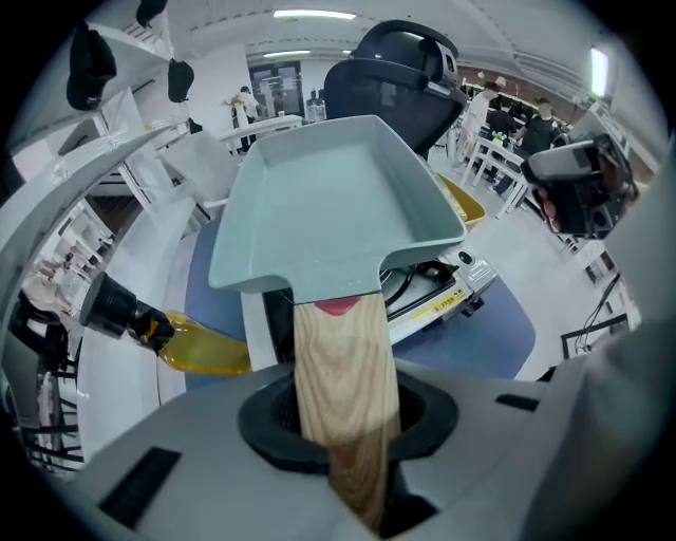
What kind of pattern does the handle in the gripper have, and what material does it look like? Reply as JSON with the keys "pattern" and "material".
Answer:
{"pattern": "wavy grain lines", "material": "light wood"}
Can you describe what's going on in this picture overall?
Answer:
A fisheye view from a gripper shows it holding a pale blue-green, shallow-sided object by its wooden handle above a white table. Around it are a bottle of yellow liquid, a portable stove and a large dark appliance. In the background, several people stand near white tables in a bright room.
Which has more distance from the camera: the stove at column 449, row 284 or the point at column 339, row 201?
Answer:
The stove
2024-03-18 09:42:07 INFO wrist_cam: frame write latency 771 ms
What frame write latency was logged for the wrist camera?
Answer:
771 ms
How much distance separates the camera from the spot at column 359, row 182?
Answer:
About 0.144 m
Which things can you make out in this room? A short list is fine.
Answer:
Wooden-handled pan-like object, bottle, stove, dark appliance, tables, people, ceiling lights
Q: distance between the spot at column 230, row 260 and the spot at column 277, row 145?
Answer:
About 0.147 m
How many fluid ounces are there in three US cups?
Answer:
Three US cups equal 24 US fluid ounces.
Tell me how far it is between the spot at column 245, row 365 and the stove at column 449, row 284.
Answer:
About 0.262 m
